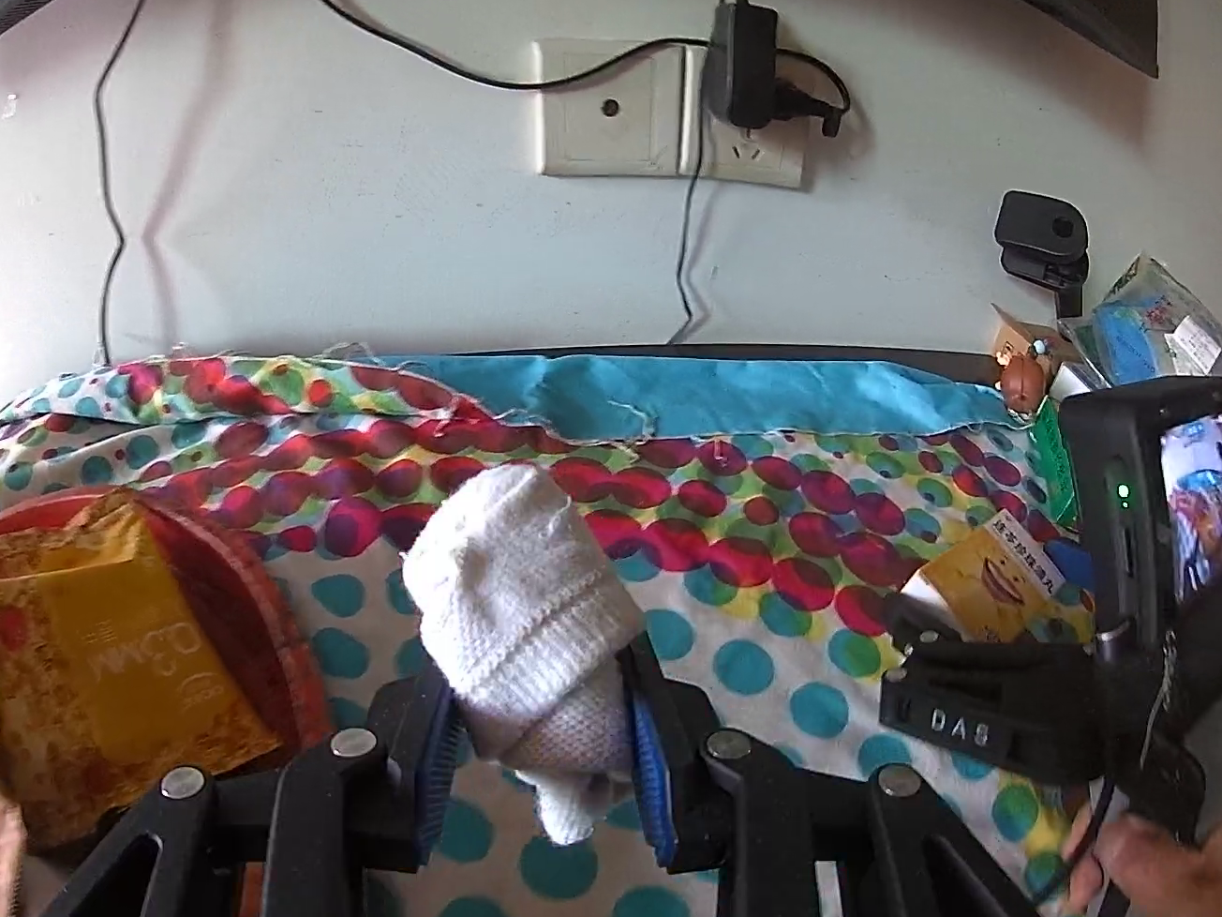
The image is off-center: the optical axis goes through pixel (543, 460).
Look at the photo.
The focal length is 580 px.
Input: If the camera's axes are x forward, y right, z down, what are the coordinates of the gold packet relative to the camera, in cm?
Output: (16.3, -15.0, 6.5)
Input: In the camera's frame, with x forward, y right, z down, what is the (x, y, z) position of the white knitted sock in cm?
Output: (9.4, -0.3, 2.0)
